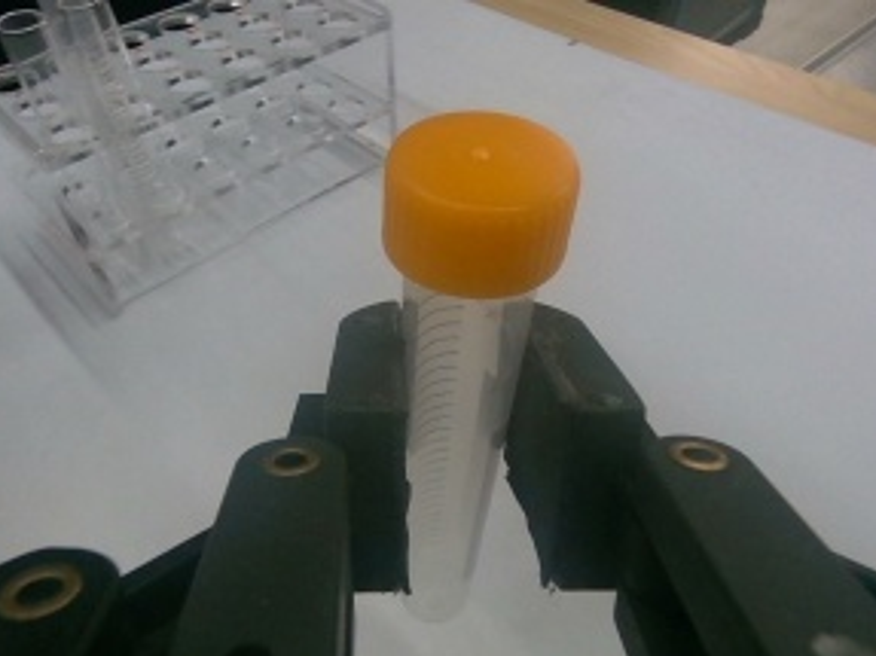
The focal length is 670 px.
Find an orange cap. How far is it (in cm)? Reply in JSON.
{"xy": [483, 172], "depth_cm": 5.9}
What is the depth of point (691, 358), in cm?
24.4
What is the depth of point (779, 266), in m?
0.27
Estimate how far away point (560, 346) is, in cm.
8.0
